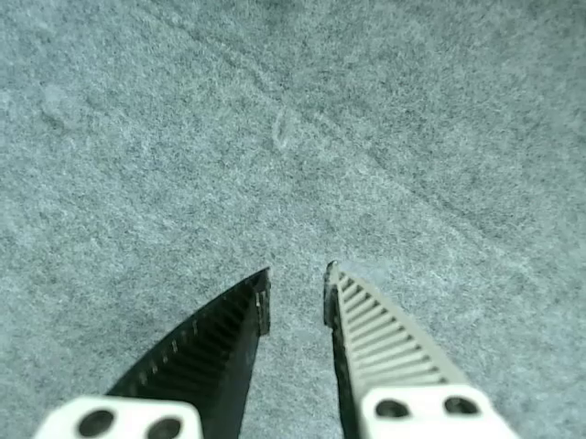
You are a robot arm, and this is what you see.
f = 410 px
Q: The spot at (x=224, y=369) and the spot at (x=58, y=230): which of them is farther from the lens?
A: the spot at (x=58, y=230)
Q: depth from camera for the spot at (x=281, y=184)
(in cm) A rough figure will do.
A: approx. 18 cm
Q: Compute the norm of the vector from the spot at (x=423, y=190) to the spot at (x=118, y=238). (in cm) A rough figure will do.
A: approx. 14 cm
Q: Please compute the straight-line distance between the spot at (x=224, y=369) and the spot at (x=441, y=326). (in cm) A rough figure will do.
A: approx. 14 cm
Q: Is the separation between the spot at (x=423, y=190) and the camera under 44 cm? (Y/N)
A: Y
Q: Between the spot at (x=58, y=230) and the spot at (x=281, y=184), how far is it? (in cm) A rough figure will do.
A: approx. 11 cm
